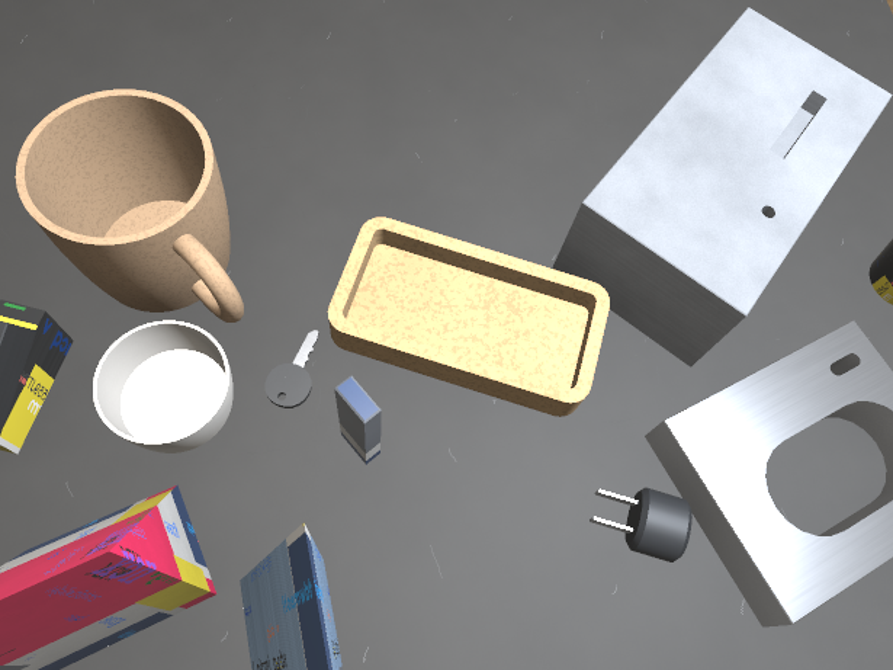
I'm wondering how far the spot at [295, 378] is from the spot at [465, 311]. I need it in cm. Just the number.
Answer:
9
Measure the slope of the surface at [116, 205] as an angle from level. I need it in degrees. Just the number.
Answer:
81
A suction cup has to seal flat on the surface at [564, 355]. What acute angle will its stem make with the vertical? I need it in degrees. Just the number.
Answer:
0
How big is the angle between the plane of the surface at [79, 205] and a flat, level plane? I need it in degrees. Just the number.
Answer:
85
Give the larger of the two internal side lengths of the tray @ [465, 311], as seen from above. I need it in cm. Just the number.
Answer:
12
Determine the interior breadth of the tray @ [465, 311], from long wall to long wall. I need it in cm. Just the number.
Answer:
5
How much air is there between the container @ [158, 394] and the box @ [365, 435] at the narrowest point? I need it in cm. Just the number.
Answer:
5
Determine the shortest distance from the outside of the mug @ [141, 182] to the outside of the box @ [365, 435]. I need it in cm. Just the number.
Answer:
6
